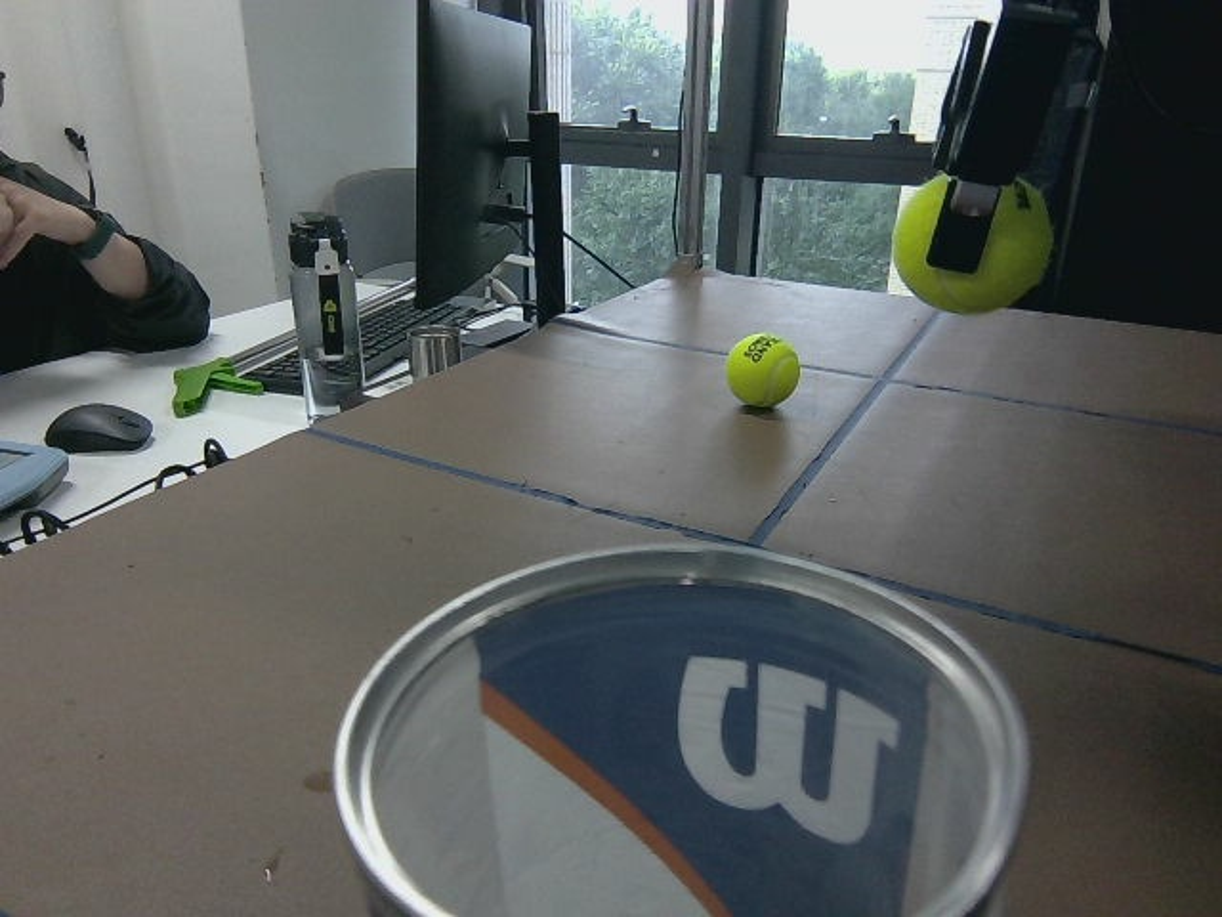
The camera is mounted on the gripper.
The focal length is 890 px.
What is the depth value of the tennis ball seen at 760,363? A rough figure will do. 31 inches
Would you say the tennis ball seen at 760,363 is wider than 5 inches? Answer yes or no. no
